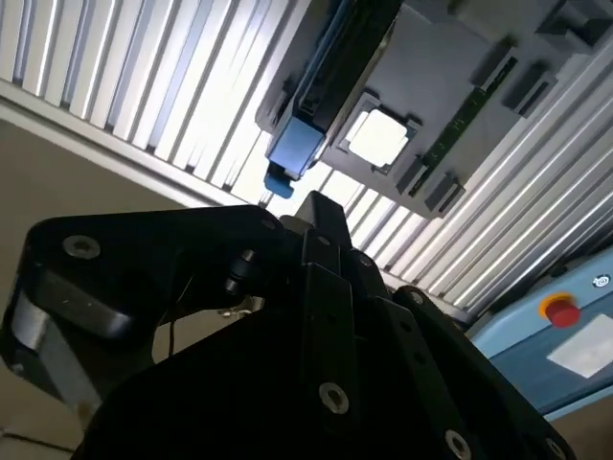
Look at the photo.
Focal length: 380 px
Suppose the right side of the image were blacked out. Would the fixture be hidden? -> yes
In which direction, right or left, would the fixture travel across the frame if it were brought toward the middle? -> left
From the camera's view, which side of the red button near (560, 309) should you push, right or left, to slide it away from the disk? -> left
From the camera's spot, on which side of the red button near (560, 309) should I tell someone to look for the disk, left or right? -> left
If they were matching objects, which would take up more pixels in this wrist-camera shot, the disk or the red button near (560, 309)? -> the disk
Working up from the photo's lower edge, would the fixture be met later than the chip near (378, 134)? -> yes
